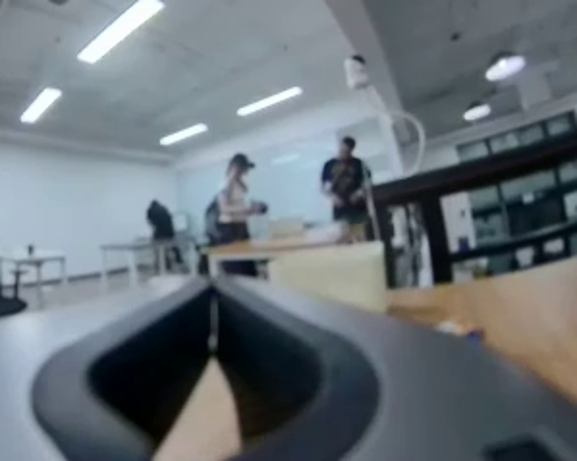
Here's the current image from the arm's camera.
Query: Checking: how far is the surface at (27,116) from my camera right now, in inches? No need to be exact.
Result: 113
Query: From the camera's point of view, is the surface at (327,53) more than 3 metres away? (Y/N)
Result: Y
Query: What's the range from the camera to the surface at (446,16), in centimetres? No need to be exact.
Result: 354
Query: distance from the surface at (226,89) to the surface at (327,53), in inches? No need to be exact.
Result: 85
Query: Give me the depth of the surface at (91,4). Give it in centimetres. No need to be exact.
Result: 209
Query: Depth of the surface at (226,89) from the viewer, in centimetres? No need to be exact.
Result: 529
